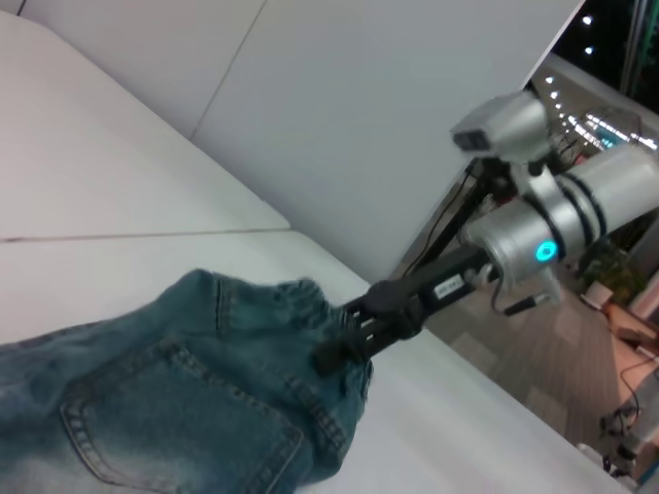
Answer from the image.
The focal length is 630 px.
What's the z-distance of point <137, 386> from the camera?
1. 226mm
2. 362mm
2
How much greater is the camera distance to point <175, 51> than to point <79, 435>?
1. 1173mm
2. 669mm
2
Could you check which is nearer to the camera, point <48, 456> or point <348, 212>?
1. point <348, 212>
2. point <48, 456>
2
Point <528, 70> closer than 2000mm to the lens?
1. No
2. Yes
2
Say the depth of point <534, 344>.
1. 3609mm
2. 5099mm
1
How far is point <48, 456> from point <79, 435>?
19mm
